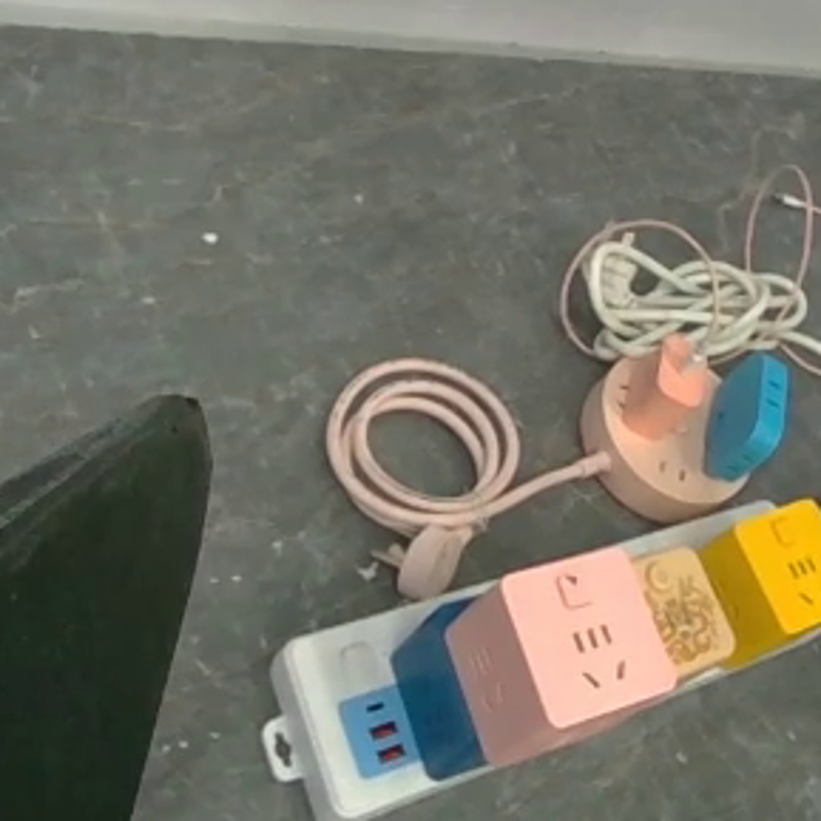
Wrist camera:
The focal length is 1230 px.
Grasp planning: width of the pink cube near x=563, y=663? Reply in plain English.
About 3.1 in.
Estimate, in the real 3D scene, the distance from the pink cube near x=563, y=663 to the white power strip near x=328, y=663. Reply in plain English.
About 5.2 in.
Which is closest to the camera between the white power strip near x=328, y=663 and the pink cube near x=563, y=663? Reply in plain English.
Pretty sure it's the pink cube.
